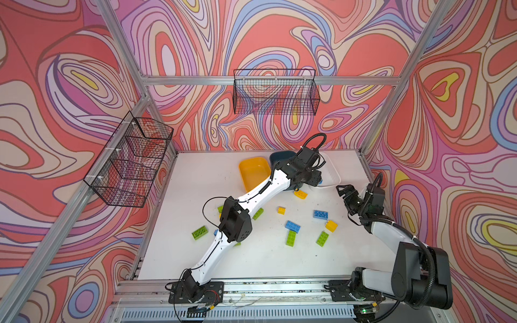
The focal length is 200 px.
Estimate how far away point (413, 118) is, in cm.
86.9
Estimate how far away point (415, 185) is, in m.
0.85
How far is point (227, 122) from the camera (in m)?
1.14
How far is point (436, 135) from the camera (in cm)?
75.5
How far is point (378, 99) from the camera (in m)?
1.03
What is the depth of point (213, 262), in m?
0.62
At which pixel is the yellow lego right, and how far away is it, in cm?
(331, 225), 90.9 cm
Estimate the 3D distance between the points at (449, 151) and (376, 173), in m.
0.47
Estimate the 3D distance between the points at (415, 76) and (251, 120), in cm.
79.1
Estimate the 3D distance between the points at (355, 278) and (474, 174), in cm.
50.0
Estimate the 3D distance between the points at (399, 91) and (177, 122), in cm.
117.2
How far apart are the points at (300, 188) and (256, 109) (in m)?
0.49
